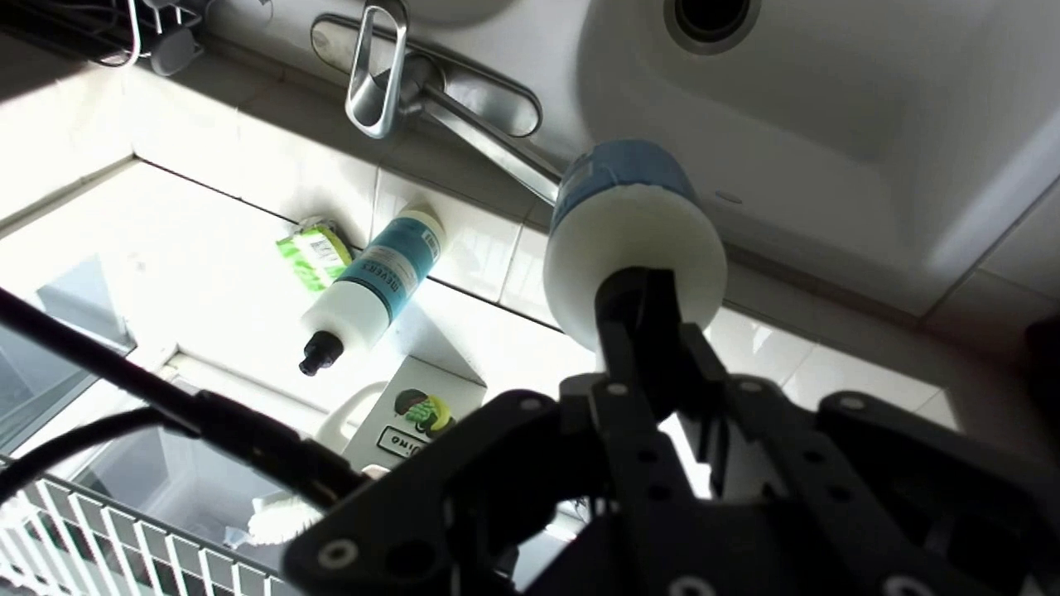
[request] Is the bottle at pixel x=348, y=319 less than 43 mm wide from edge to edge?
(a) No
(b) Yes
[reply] (a) No
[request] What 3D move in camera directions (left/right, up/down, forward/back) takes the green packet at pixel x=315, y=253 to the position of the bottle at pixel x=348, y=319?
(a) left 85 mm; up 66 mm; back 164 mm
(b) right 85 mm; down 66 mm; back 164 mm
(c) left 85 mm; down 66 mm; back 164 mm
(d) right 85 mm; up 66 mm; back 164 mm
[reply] (b) right 85 mm; down 66 mm; back 164 mm
